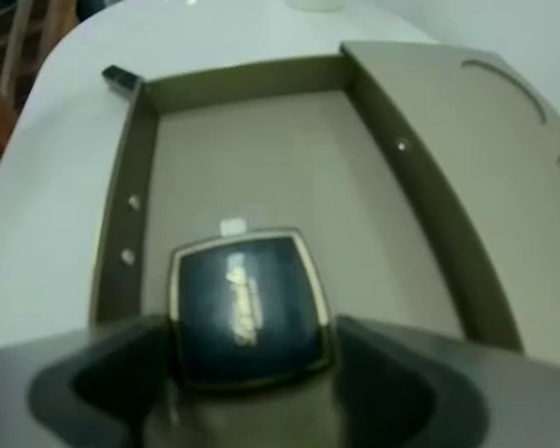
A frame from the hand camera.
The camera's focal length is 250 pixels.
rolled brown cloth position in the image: Rolled brown cloth not visible
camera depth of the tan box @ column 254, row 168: 16 centimeters
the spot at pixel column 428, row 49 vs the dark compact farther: The spot at pixel column 428, row 49
